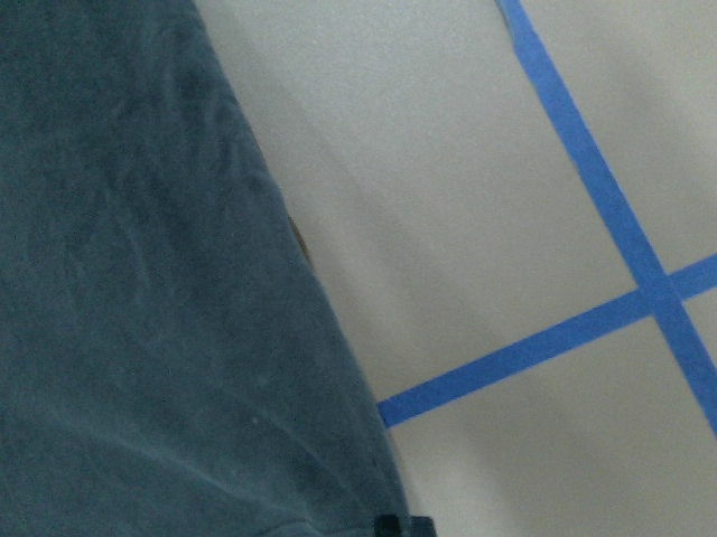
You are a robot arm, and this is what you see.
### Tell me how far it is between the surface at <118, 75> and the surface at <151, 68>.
1.6 centimetres

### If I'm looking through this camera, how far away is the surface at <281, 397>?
18.7 centimetres

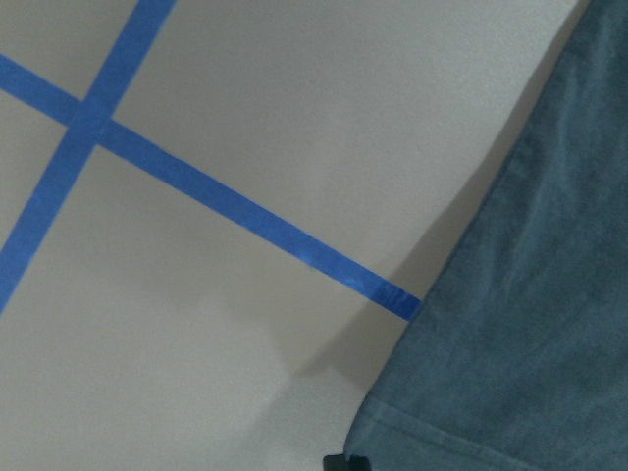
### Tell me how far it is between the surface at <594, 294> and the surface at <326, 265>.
12.1 centimetres

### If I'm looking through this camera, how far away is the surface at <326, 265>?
17.8 centimetres

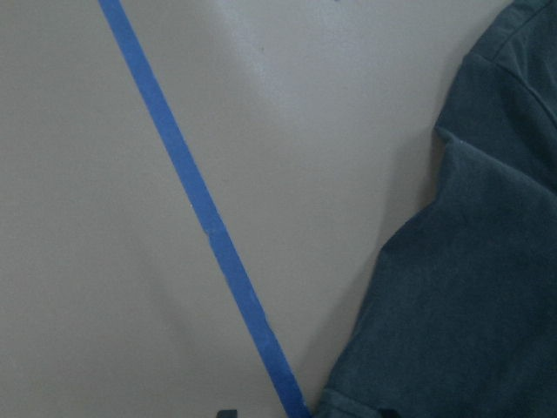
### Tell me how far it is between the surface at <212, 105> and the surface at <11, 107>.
9.4 centimetres

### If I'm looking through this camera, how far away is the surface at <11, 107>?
19.0 centimetres

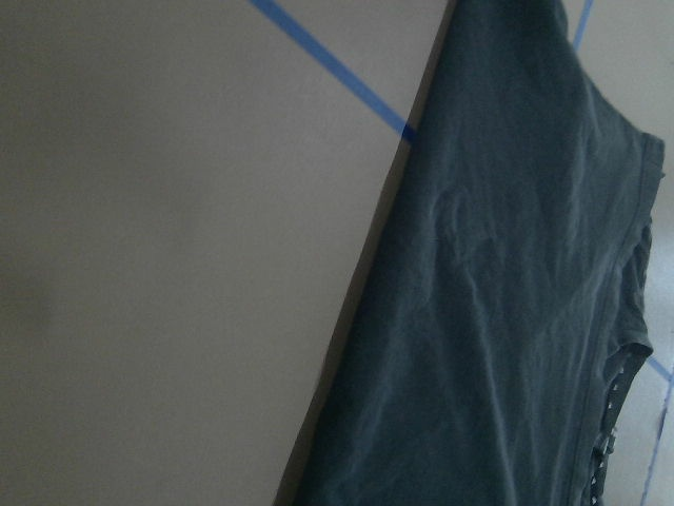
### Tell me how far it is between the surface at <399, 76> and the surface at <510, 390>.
25.2 centimetres

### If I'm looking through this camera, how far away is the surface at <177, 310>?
22.7 centimetres

